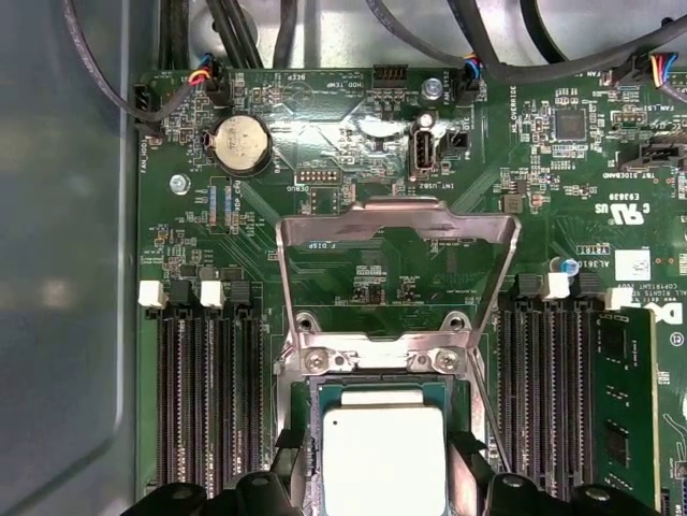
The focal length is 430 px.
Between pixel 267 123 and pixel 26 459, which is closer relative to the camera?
pixel 26 459

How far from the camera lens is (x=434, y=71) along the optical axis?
159 millimetres

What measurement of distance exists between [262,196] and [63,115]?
0.065 meters

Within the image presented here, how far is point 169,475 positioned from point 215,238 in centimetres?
8.8

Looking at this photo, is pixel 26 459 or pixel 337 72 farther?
pixel 337 72

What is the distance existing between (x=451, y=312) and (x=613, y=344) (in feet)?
0.175

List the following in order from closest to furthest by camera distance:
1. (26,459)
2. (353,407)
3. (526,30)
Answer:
(26,459), (353,407), (526,30)

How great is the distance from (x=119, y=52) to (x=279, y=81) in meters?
0.057

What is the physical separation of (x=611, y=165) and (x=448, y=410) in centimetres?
11.0

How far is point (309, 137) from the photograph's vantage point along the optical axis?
159mm

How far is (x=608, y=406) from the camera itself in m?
0.142

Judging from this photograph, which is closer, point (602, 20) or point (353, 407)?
point (353, 407)

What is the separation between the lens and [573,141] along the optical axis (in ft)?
0.520

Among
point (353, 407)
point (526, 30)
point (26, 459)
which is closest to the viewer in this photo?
point (26, 459)

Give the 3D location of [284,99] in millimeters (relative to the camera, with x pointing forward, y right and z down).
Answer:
(159, -21, -62)

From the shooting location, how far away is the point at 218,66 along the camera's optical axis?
0.146 m

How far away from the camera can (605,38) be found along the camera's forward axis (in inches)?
6.79

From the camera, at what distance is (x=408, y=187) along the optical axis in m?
0.158

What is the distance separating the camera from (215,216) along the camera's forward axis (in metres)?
0.158

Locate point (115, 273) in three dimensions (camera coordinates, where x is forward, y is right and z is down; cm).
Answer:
(14.9, -8.0, 0.3)

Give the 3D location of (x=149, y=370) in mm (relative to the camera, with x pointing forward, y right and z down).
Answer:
(155, -70, 39)

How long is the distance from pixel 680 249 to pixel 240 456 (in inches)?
7.06

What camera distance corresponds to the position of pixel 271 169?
0.159 meters
